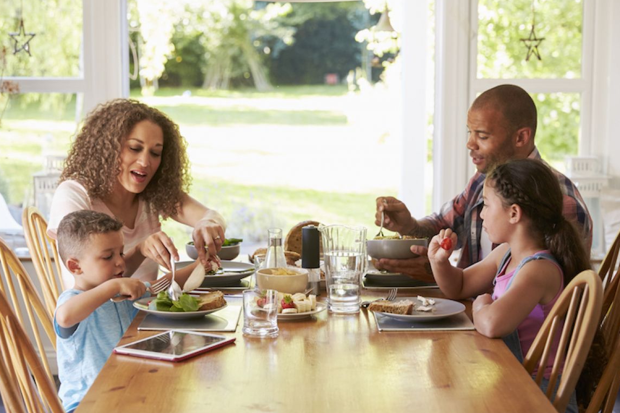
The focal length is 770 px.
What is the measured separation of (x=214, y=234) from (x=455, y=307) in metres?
0.72

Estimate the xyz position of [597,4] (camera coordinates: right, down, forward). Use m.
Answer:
(1.29, -0.91, 3.43)

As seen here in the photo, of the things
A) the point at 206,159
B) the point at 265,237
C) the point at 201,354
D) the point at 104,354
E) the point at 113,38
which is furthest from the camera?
the point at 206,159

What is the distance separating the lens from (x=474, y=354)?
1.45 meters

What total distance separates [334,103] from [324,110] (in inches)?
5.8

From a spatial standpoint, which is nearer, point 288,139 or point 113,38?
point 113,38

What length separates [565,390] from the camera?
4.54 ft

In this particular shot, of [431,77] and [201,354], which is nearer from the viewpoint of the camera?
[201,354]

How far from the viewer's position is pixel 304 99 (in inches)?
303

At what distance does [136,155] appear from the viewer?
234cm

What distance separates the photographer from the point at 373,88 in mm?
6557

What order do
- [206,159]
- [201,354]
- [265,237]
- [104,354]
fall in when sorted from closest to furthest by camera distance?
[201,354] → [104,354] → [265,237] → [206,159]

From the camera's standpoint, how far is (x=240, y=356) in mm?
1451

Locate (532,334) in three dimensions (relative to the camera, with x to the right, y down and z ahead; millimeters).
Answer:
(494, 283, 1697)

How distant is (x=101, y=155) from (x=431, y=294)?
1.07m

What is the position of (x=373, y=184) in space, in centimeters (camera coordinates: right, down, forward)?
(60, -21, 727)

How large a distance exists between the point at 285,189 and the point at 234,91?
49.3 inches

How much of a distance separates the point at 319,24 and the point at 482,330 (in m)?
6.37

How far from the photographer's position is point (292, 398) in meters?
1.22

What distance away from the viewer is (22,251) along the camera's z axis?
347cm

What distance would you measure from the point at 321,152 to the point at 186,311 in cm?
584

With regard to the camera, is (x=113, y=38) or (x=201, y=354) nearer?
(x=201, y=354)

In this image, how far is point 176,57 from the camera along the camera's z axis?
7.30 m
